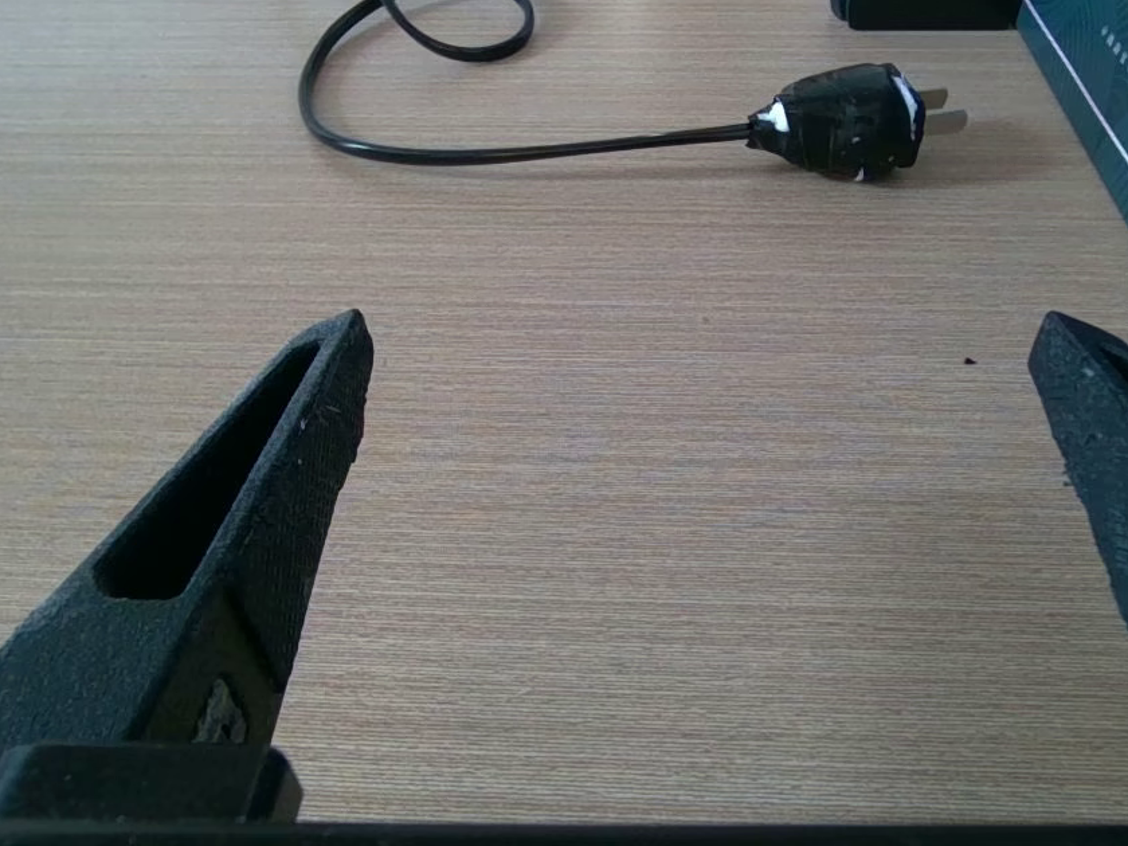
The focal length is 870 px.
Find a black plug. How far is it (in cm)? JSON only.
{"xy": [849, 118], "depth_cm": 22.0}
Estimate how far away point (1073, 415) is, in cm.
11.1
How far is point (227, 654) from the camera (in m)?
0.075
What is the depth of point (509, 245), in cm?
22.5
